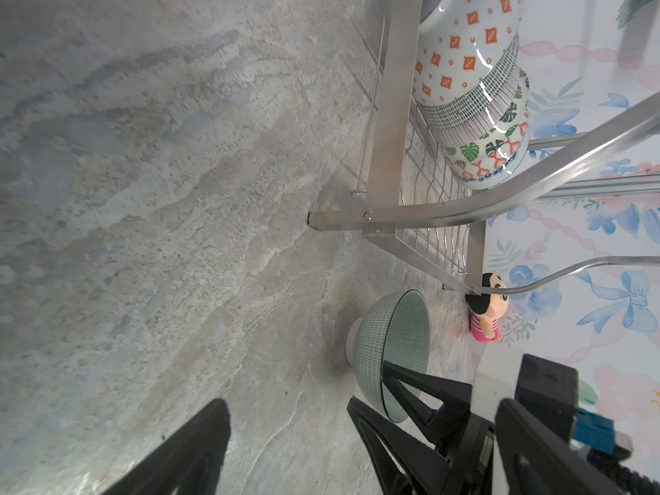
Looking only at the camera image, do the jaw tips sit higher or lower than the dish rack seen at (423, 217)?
lower
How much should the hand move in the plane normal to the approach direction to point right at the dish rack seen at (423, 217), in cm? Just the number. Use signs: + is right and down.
3.7, -3.0
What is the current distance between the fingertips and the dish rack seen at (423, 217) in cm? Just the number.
11.1
